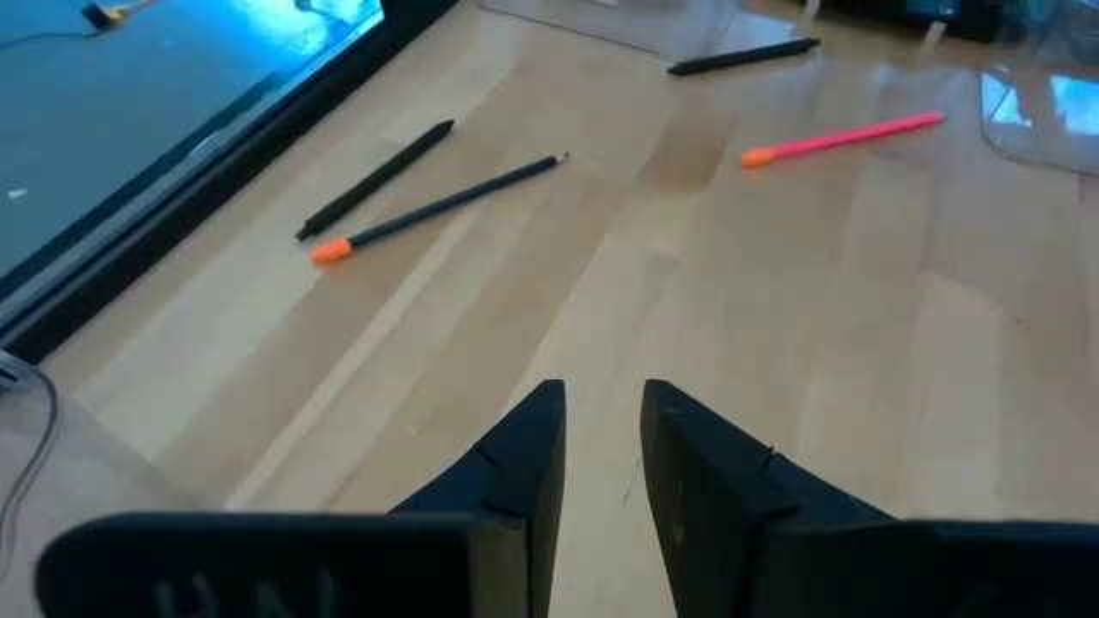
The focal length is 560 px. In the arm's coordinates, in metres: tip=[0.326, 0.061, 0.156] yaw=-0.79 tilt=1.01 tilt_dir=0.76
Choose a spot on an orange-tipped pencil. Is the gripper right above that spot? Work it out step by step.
Orange-tipped pencil: at (758, 157)
Spot straight below the gripper: (565, 592)
Gap right in the image ≈ 0.140 m
Gap up in the image ≈ 0.279 m
Image right, in the arm's axes = (cos(yaw), sin(yaw)) = (cos(-0.79), sin(-0.79)) = (0.704, -0.710)
Image up, in the arm's axes = (-sin(yaw), cos(yaw)) = (0.710, 0.704)
Move = gap right × image right + gap up × image up = 0.140 × (0.704, -0.710) + 0.279 × (0.710, 0.704) = (0.297, 0.097) m
Target = tip + move = (0.326, 0.061) + (0.297, 0.097) = (0.623, 0.158) m
Distance to move = √(0.297² + 0.097²) = 0.312 m
Lined up (within 0.02 m)? 0.312 ≥ 0.02, so no
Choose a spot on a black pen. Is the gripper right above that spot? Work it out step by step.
Black pen: at (356, 194)
Spot straight below the gripper: (565, 592)
Gap right in the image ≈ -0.138 m
Gap up in the image ≈ 0.238 m
Image right, in the arm's axes = (cos(yaw), sin(yaw)) = (cos(-0.79), sin(-0.79)) = (0.704, -0.710)
Image up, in the arm's axes = (-sin(yaw), cos(yaw)) = (0.710, 0.704)
Move = gap right × image right + gap up × image up = -0.138 × (0.704, -0.710) + 0.238 × (0.710, 0.704) = (0.072, 0.266) m
Target = tip + move = (0.326, 0.061) + (0.072, 0.266) = (0.398, 0.327) m
Distance to move = √(0.072² + 0.266²) = 0.276 m
Lined up (within 0.02 m)? 0.276 ≥ 0.02, so no
